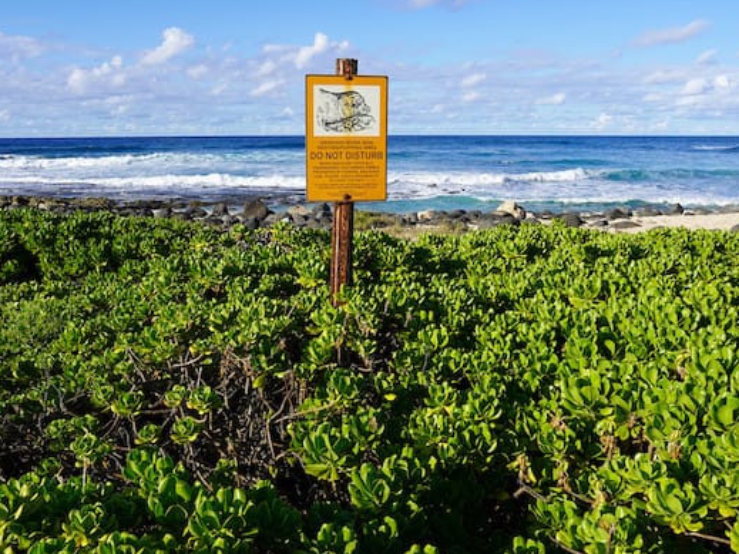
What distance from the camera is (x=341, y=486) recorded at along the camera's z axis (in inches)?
110

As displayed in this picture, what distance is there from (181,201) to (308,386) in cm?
2806

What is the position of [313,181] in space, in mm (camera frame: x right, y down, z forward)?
(-393, -670, 4525)

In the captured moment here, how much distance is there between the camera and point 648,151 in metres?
69.5

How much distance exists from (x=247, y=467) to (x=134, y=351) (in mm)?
1156

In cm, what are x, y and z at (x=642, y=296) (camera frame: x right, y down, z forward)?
(166, 12, 407)

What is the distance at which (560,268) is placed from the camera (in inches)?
210

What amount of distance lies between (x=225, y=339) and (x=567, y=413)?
173cm

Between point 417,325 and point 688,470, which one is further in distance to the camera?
point 417,325

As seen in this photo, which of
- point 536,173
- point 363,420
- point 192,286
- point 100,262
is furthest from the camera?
point 536,173

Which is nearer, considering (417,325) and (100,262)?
(417,325)

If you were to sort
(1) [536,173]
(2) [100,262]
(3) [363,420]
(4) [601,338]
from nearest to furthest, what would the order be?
(3) [363,420] < (4) [601,338] < (2) [100,262] < (1) [536,173]

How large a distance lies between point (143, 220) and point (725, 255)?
23.4 feet

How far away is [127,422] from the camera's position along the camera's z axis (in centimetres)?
349

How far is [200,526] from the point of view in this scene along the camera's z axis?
67.6 inches

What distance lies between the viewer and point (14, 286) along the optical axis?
257 inches

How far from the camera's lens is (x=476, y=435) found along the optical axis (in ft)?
8.23

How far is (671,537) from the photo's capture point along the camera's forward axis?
219 cm

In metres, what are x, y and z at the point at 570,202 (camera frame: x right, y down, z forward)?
(9.85, -3.68, 32.56)

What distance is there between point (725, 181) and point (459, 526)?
45042 millimetres

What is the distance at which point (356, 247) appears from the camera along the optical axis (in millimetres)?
5722

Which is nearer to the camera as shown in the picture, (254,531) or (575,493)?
(254,531)

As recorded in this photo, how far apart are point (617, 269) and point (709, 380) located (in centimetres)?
257
